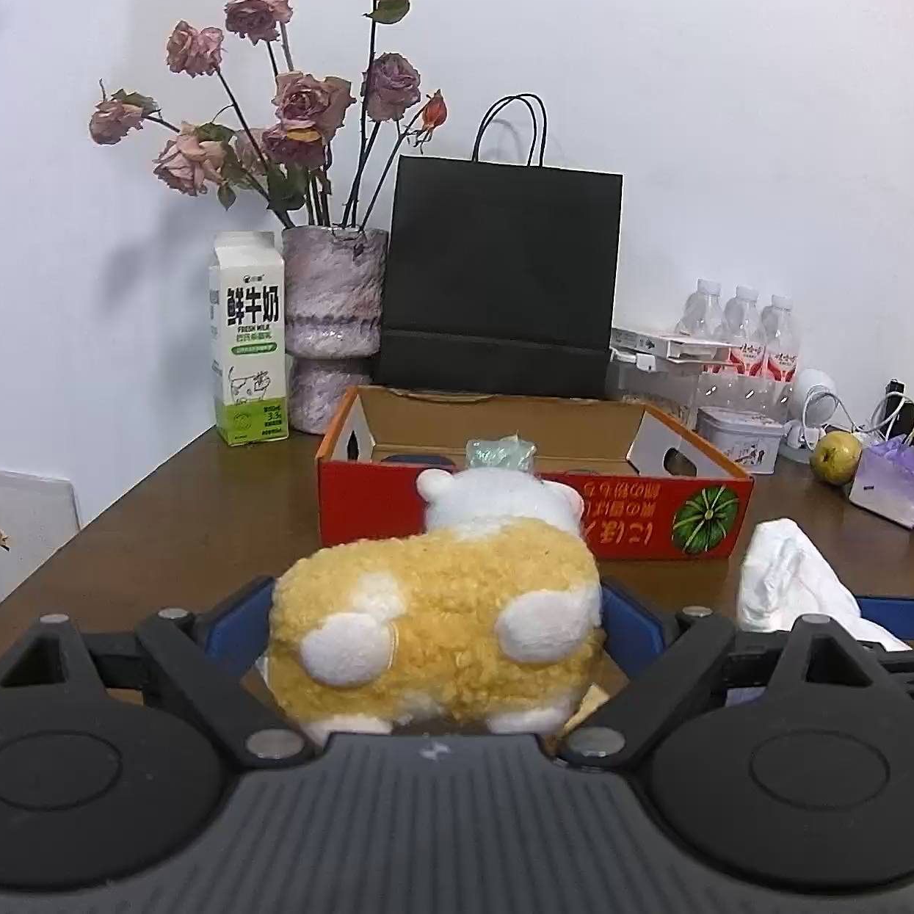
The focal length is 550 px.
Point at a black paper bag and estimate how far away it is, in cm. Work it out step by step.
Location: (503, 276)
Opposite edges: (384, 271), (614, 288)
Apparent size = sqrt((614 - 384)^2 + (288 - 271)^2) = 231 px
Real size: about 25.4 cm
Distance from the camera = focal length * real size / apparent size = 550 * 25.4 / 231 = 60.5 cm
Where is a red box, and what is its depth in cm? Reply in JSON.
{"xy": [626, 525], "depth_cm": 37.9}
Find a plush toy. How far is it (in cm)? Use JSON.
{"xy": [440, 621], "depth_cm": 11.8}
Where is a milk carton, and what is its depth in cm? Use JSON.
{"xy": [247, 349], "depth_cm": 55.8}
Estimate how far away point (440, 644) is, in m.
0.115
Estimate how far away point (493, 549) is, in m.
0.132
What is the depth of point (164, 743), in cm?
5.4
